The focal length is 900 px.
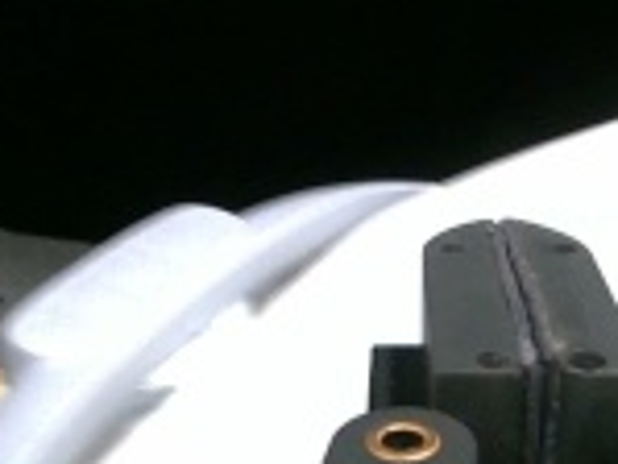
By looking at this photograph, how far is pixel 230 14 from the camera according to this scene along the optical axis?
1.349m

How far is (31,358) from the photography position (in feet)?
0.611

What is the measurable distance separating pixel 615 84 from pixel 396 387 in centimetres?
120.2

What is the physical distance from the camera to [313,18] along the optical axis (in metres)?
1.305

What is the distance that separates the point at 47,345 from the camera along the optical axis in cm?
18.8

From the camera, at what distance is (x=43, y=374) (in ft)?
0.592

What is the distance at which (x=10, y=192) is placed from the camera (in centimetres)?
168.8

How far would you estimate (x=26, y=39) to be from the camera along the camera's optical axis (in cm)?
149.6

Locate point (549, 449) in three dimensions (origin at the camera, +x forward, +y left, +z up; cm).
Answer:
(8.0, -2.2, -2.0)

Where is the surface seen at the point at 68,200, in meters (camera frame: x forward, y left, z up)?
(1.657, 0.419, 0.055)

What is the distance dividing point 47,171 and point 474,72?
791mm

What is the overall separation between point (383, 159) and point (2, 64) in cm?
65.1

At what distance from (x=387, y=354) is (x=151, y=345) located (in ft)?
0.327

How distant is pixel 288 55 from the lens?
1.349 meters

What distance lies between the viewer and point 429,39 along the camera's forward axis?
125.8 cm

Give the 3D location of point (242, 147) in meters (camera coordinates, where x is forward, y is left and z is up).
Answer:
(1.461, 0.101, 0.135)
